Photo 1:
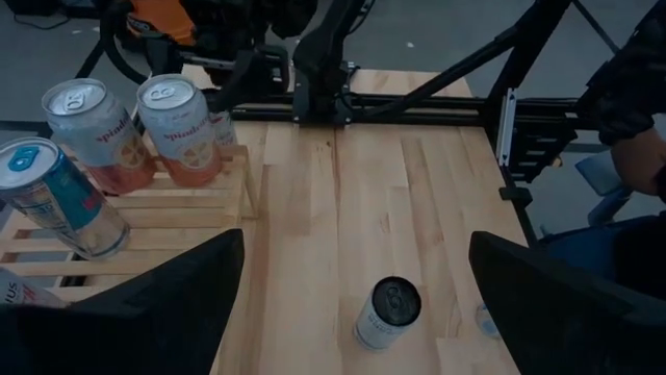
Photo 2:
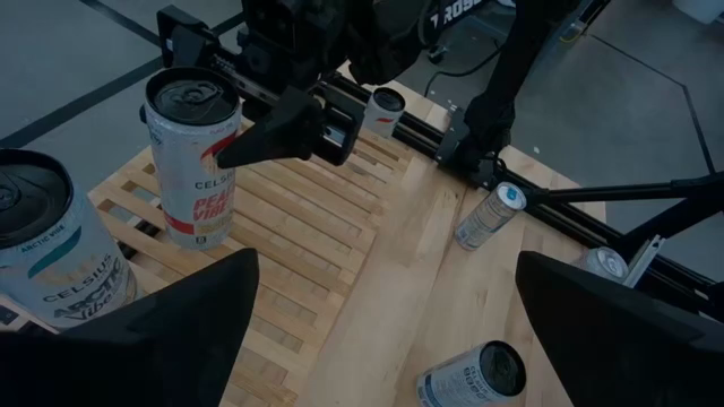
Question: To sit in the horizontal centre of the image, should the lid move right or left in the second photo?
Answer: right

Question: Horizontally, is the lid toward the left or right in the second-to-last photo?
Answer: left

